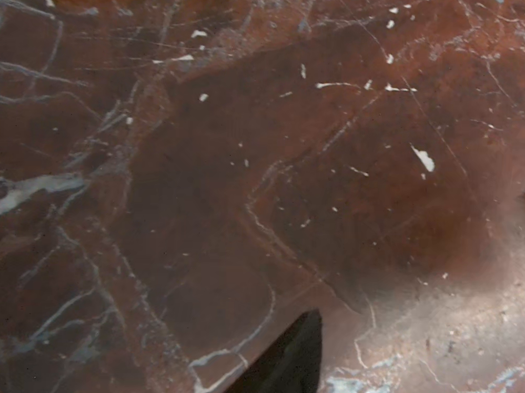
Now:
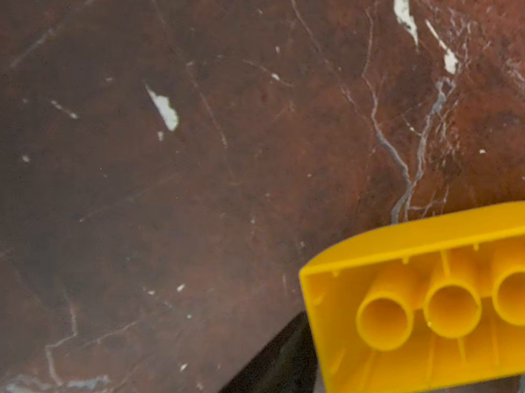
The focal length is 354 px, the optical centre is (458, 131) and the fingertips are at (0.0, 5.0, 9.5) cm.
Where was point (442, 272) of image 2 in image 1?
out of view
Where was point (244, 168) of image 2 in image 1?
[479, 186]
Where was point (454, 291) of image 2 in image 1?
out of view
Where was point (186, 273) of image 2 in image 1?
[448, 265]
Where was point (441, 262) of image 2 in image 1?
out of view
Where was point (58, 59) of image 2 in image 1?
[354, 139]
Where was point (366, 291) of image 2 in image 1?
out of view
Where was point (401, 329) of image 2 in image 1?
out of view
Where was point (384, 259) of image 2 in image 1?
out of view
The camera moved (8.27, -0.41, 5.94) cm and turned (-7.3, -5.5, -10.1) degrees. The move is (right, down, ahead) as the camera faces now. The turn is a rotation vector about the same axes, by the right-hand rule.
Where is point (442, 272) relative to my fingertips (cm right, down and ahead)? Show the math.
Match in image 1: out of view, so can't triangulate
Estimated depth ≈ 8.2 cm
Right of the camera ≈ -0.4 cm
Down from the camera ≈ 3.1 cm
Offset = (right, down, depth) - fingertips = (-0.4, 3.1, 8.2) - (0.0, 5.0, 9.5) = (-0.4, -1.9, -1.3) cm
Between the fingers? no
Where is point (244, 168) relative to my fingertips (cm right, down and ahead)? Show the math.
Match in image 1: (479, 186)
Lens distortion: small
With the camera's turn undone = (479, 186) rotated by (7.3, 5.5, 10.1) degrees = (507, 147)
Shift in x = 507 - 244 = 263 px
Pixels from centre = 507 - 458 = 49 px
Depth = (focal length × move right - pixels from centre × move ahead) / shift = (354 × 8.27 - 49 × 5.94) / 263 = (2927.58 - 291.06) / 263 = 2636.52 / 263 = 10.0 cm
Right of the camera = (x - centre x) × depth / focal length = (244 - 458) × 10.0 / 354 = -6.0 cm
Down from the camera = (y - centre y) × depth / focal length = (168 - 131) × 10.0 / 354 = 1.0 cm
Offset = (right, down, depth) - fingertips = (-6.0, 1.0, 10.0) - (0.0, 5.0, 9.5) = (-6.0, -4.0, 0.5) cm
Between the fingers? no
